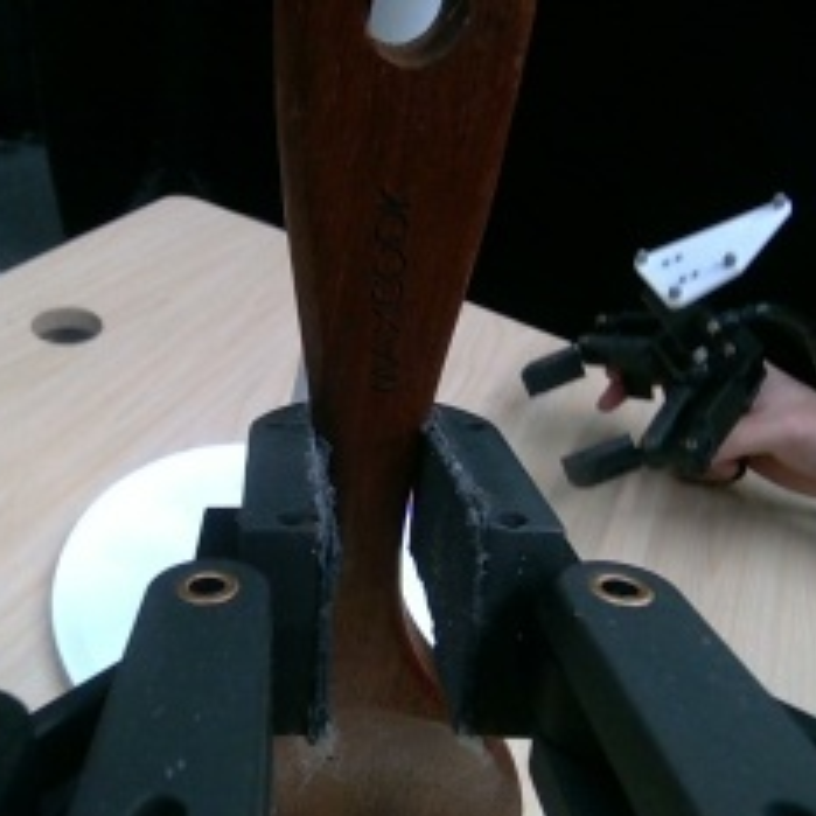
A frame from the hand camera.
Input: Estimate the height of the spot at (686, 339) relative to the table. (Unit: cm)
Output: 11.4 cm.
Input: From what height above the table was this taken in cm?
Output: 31.0 cm.
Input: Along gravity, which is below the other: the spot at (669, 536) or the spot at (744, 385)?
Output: The spot at (669, 536).
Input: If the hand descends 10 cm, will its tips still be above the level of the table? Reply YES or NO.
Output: YES.
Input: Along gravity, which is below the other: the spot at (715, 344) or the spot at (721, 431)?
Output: The spot at (721, 431).
